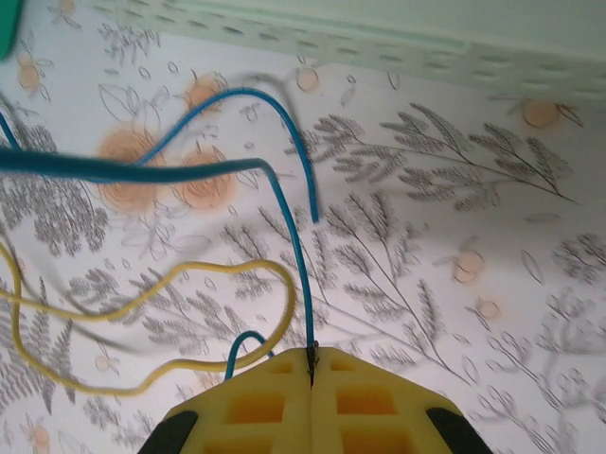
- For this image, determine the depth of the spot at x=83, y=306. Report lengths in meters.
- Somewhere near 0.195 m.
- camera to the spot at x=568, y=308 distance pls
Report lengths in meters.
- I'd estimate 0.137 m.
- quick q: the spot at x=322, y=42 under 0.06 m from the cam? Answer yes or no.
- no
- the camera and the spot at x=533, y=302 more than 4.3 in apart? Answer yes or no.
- yes
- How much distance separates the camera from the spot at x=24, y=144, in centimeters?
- Estimated at 19.7 cm.
